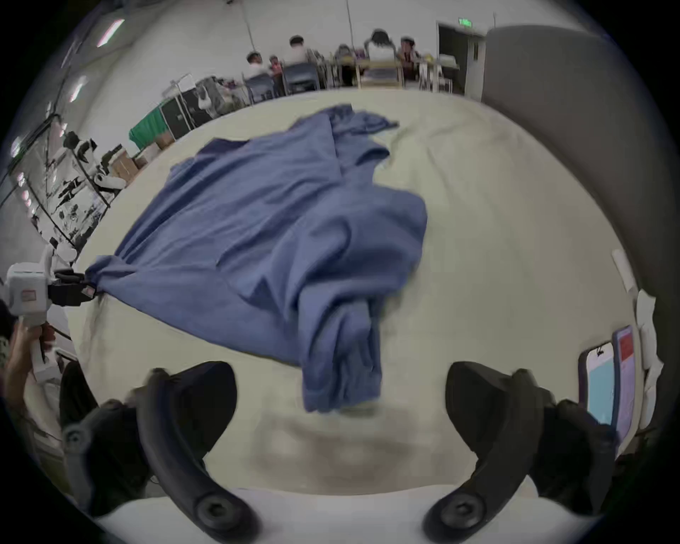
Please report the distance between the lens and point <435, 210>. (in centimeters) That's 18.7 cm.
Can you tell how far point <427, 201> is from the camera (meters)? Its depth is about 0.196 m.
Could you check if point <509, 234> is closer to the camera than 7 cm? no
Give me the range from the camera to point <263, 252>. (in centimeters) Maybe 18.0 cm.
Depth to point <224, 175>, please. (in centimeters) Approximately 28.4 cm.
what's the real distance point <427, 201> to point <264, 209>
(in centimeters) Just about 18.0 cm.
